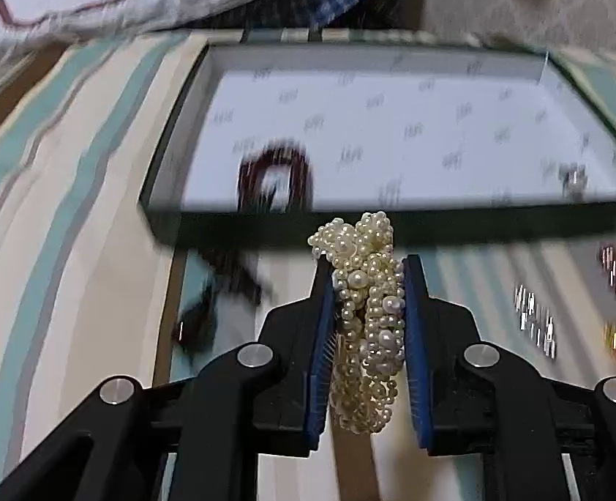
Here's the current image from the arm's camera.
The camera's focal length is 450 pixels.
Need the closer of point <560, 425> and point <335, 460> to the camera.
Between point <560, 425> and point <335, 460>, the one that comes first in depth is point <560, 425>.

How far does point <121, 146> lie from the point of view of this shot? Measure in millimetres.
In this image, the depth of point <121, 146> is roughly 317 mm.

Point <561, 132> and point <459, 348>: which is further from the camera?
Between point <561, 132> and point <459, 348>, the object deeper in the scene is point <561, 132>.

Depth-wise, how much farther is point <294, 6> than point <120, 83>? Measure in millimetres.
Measured from the camera, point <294, 6> sits behind point <120, 83> by 422 mm.

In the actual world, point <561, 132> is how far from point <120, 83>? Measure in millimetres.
The 3D distance between point <561, 132> and point <120, 83> comes to 403 mm.

